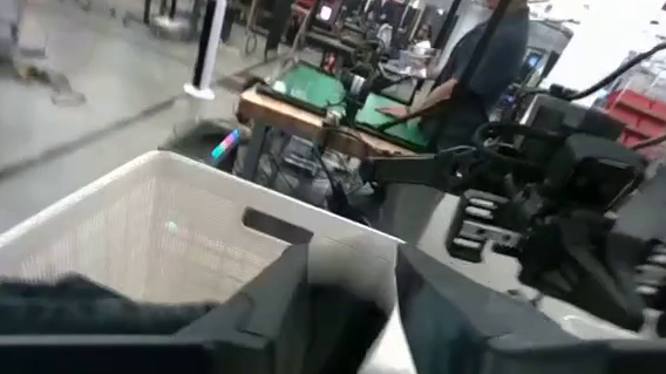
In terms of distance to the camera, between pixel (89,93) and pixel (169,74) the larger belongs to pixel (169,74).
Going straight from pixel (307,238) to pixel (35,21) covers 4.96 m.
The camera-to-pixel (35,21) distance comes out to 3.87 m.
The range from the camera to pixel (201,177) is 0.40 m.
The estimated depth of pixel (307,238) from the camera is 0.41 m.
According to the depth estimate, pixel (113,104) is 2.97 m from the camera.
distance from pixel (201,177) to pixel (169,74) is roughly 4.13 m
